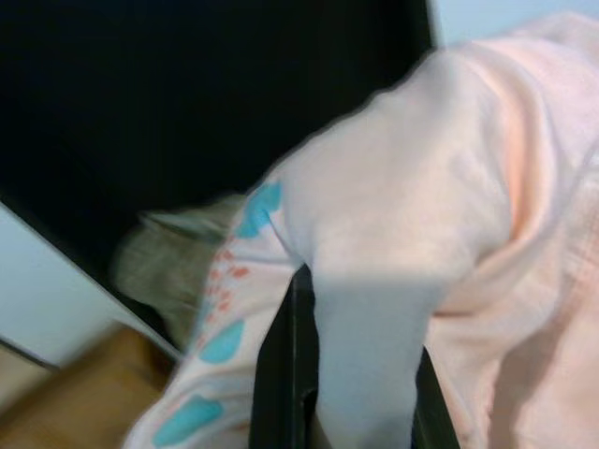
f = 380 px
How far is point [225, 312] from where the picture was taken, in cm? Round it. 13 cm
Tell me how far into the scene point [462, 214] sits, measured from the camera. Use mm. 81 mm
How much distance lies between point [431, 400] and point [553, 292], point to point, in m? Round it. 0.08 m
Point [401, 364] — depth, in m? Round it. 0.06 m
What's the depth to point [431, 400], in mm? 60 mm
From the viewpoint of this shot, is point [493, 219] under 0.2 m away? yes
